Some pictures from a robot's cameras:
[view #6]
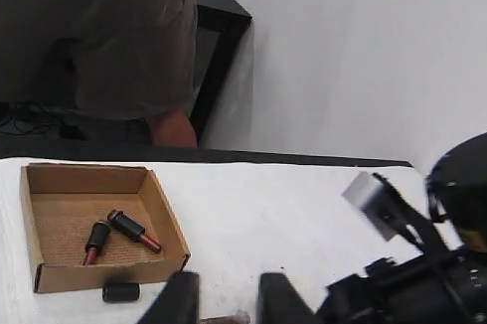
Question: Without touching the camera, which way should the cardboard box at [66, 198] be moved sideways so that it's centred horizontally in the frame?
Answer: right

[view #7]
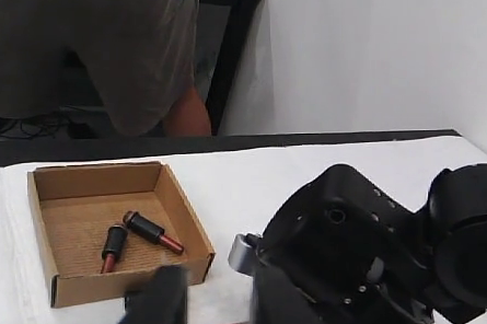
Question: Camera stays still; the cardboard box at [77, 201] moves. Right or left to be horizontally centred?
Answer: right

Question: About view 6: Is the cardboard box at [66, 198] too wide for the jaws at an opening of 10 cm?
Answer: Yes.

